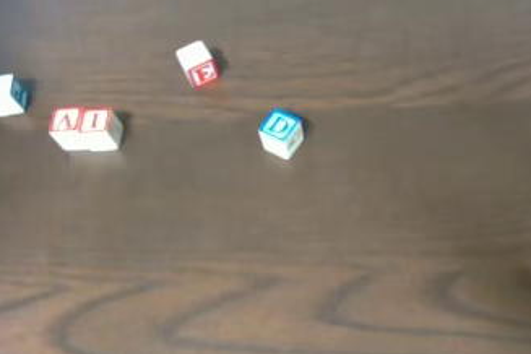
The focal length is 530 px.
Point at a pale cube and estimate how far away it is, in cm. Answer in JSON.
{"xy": [4, 93], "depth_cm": 54.2}
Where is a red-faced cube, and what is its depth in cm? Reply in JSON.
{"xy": [198, 67], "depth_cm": 54.1}
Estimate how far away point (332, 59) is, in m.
0.562
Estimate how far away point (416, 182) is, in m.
0.491
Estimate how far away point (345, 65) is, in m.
0.557
